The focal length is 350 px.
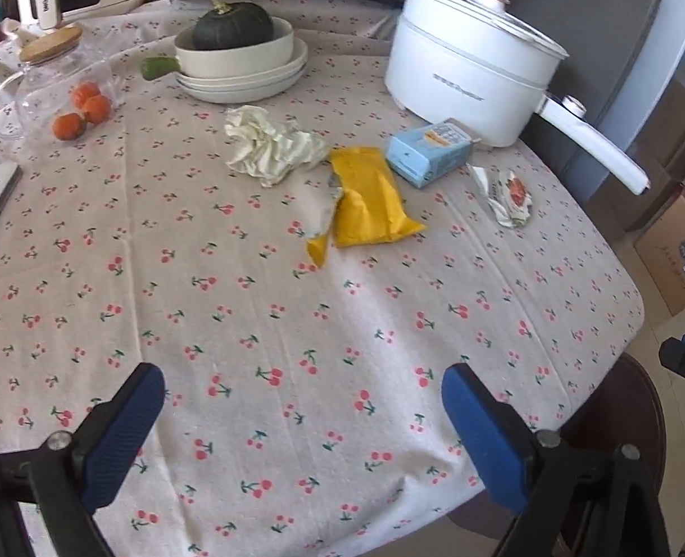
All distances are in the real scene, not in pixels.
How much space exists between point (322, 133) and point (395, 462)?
0.32 metres

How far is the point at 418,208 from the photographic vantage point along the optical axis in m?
0.32

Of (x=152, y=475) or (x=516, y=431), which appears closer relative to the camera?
(x=516, y=431)

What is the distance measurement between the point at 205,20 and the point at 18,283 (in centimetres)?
35.5

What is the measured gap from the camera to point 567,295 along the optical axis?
0.30 meters

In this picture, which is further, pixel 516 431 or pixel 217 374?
pixel 217 374

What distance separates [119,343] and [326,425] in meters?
0.15

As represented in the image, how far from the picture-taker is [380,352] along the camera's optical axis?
0.24 m

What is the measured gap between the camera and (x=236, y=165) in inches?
11.55

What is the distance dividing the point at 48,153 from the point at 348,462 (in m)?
0.44

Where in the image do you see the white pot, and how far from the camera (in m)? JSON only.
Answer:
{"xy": [469, 64], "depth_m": 0.317}

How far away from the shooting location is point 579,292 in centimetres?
30.9

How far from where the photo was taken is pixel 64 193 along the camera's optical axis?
25.4 centimetres

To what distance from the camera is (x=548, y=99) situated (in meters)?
0.36

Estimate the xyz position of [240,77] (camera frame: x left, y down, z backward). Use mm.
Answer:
(106, -220, -319)

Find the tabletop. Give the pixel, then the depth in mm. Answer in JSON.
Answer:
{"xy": [261, 322], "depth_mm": 237}

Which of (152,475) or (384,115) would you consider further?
(384,115)

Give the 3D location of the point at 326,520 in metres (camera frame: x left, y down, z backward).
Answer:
(0.005, 0.140, -0.165)

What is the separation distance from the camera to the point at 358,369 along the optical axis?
234mm
